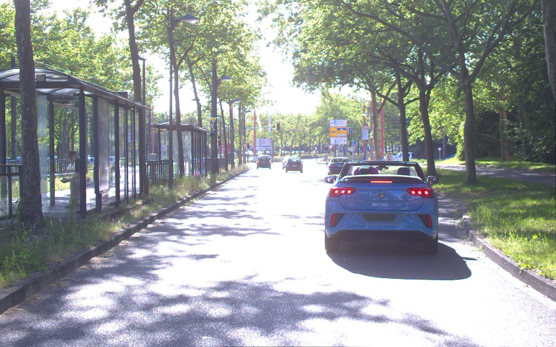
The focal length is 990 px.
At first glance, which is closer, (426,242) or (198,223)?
(426,242)

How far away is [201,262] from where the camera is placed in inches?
550

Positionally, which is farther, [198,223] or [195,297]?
[198,223]

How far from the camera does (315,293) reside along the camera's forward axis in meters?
11.0

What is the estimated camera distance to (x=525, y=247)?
14.5 m

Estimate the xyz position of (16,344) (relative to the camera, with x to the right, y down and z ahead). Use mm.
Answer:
(-2070, 1386, 7915)

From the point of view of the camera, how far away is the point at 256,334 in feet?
27.9

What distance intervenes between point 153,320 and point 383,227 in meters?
6.06

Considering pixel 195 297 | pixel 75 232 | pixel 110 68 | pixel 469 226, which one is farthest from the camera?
pixel 110 68

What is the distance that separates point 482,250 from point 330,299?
610cm

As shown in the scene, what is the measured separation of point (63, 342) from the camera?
313 inches

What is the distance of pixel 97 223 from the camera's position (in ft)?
54.0

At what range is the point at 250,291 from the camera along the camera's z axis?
11131mm

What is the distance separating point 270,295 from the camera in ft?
35.8

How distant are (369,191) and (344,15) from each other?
102ft

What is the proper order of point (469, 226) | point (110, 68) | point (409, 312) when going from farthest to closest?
point (110, 68) > point (469, 226) > point (409, 312)

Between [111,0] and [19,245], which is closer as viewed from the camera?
[19,245]

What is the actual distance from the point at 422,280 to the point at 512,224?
642cm

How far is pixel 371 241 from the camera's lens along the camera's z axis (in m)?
14.7

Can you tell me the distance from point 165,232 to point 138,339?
420 inches

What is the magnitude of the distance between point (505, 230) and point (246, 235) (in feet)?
15.6

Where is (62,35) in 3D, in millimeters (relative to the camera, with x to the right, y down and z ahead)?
(-13539, -8501, 62826)

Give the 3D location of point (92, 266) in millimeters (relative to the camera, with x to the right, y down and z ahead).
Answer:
(-2445, 1280, 13222)
